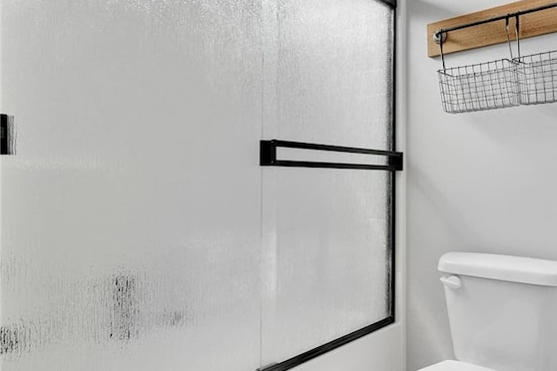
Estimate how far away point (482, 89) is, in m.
1.876
